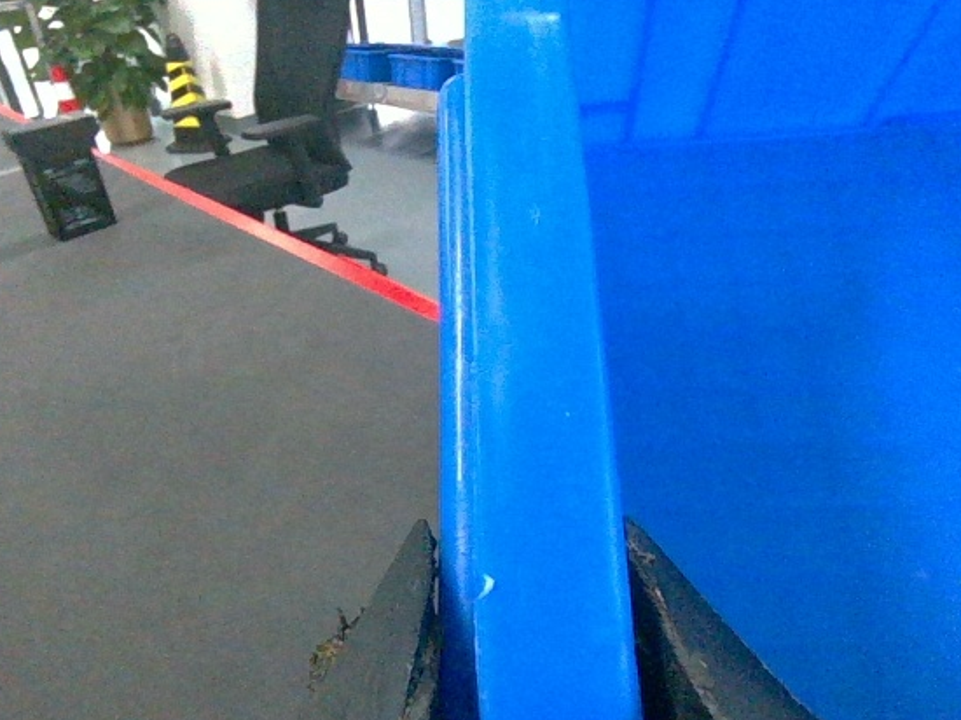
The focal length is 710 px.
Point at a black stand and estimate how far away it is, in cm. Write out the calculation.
Position in the image: (63, 177)
Edge pixels: (47, 121), (76, 237)
Apparent size = √((76 − 47)² + (237 − 121)²) = 120 px
True size ≈ 14.4 cm
Distance from the camera = focal length × true size / apparent size = 710 × 14.4 / 120 = 85.2 cm
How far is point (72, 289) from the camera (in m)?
0.814
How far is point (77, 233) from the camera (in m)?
0.937
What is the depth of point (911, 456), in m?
0.230
